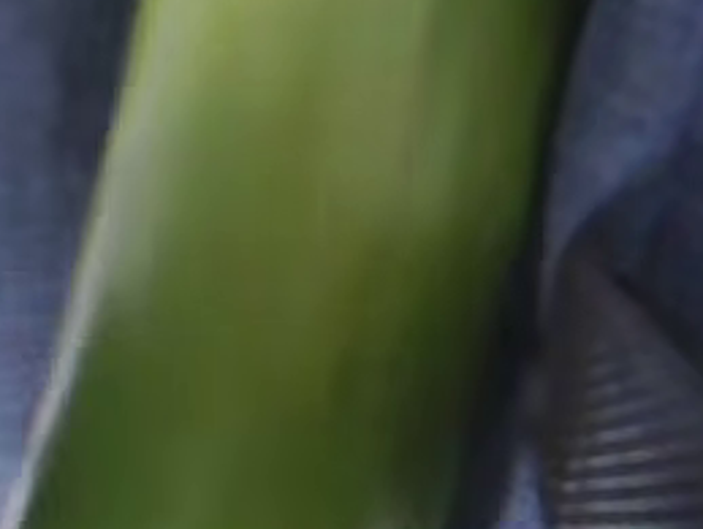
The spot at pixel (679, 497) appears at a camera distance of 9.3 cm.
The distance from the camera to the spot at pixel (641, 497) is 10.0 cm.
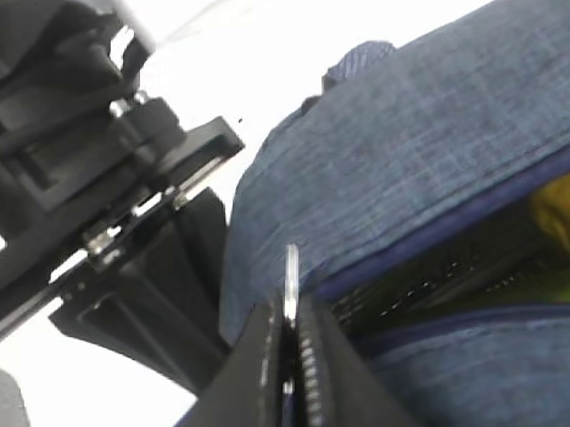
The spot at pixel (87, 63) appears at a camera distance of 18.1 cm.
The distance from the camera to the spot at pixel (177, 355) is 19.2 cm.
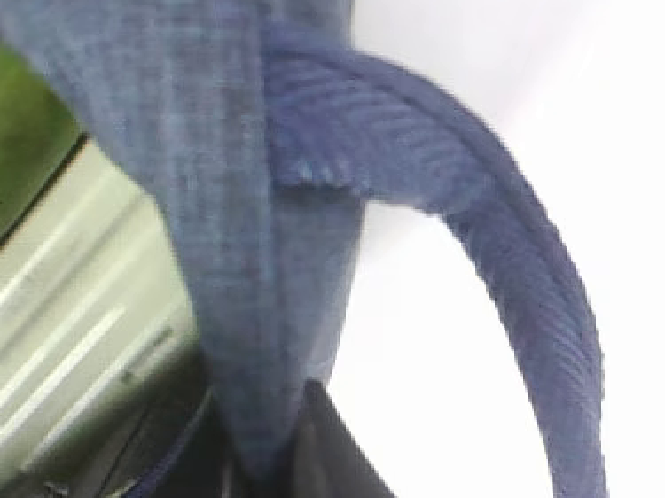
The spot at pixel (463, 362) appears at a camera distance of 29.3 cm.
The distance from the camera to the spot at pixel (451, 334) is 29.4 cm.
